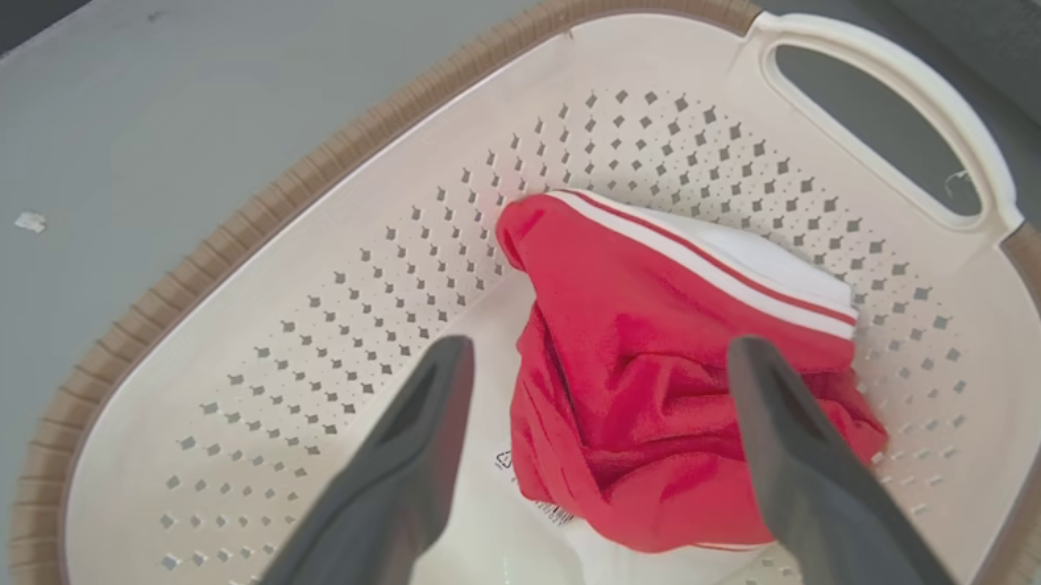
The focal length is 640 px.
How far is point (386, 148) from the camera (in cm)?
20.0
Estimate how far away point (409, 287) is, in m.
0.266
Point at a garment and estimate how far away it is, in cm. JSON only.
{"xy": [643, 388], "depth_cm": 23.4}
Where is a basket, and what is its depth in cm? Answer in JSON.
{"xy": [327, 165], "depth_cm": 18.9}
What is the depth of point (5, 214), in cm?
31.9
